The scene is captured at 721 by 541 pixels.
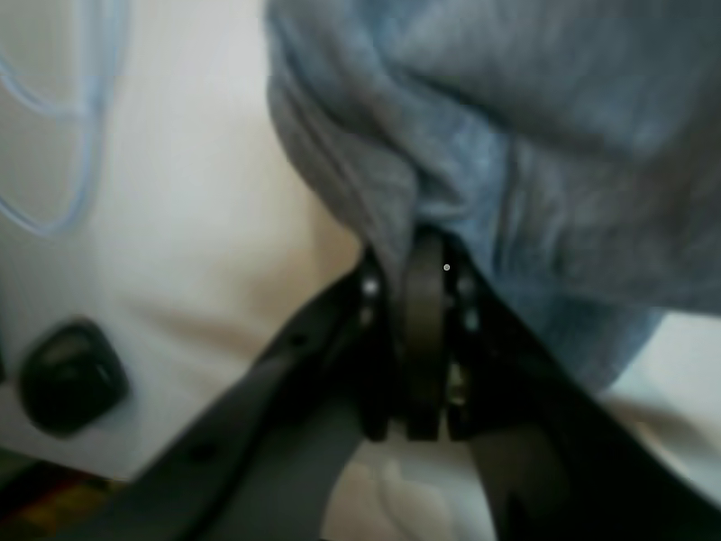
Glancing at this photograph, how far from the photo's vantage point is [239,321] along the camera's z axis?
23.5 cm

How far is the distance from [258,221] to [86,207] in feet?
0.522

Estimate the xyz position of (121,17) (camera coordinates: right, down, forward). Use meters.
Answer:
(-0.102, -0.109, 0.226)

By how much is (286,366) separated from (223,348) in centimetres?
18.4

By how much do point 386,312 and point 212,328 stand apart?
0.177m

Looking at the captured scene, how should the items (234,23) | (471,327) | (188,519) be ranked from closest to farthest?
(188,519)
(471,327)
(234,23)

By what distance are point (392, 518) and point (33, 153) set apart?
0.284m

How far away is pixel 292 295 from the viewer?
0.201 m

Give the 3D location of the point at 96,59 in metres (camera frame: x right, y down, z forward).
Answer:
(-0.124, -0.100, 0.250)

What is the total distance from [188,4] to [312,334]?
0.160 meters

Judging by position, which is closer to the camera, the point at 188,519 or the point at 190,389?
the point at 188,519

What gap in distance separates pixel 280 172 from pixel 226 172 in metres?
0.035

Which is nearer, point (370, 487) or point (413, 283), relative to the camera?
point (413, 283)

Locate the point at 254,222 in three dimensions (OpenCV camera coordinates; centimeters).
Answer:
(-4.2, -1.9, 20.4)

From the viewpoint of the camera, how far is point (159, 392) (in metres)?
0.312

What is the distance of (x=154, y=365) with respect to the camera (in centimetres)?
30.8

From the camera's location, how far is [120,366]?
32.1cm

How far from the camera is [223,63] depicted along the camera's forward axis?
187mm

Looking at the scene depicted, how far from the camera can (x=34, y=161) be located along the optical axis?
0.308m

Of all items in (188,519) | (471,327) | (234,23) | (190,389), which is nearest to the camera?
(188,519)

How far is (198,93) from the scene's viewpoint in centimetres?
20.4

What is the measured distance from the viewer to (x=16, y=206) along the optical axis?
1.087 feet

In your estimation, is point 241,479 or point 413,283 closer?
point 241,479
